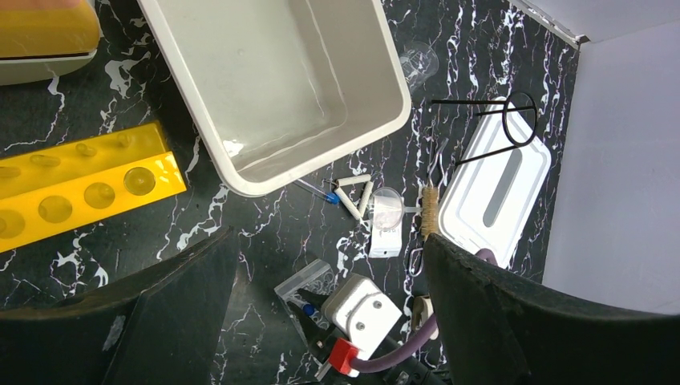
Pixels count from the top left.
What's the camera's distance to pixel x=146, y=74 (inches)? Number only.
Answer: 14.8
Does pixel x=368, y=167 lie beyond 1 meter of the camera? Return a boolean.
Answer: false
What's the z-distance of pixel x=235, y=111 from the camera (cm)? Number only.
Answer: 42.1
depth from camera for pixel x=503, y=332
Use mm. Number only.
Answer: 79
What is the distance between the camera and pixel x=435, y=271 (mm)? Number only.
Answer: 131
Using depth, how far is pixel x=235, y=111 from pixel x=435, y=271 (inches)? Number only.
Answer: 14.0
